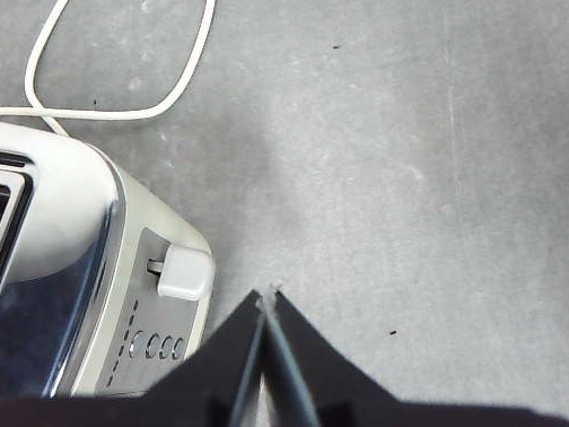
<question>How far is the button at (177, 349) from me, looking through this camera (millimeters)? No need to be exact. Leave out the unit.</question>
<answer>329</answer>
<question>What's the length of the vector from the point at (171, 183) to the button at (177, 349) (millimeters)? No need to be exact. Leave out the unit.</question>
<answer>158</answer>
<question>Between the point at (171, 183) and the point at (392, 347), which is further from where the shot was taken?</question>
<answer>point at (171, 183)</answer>
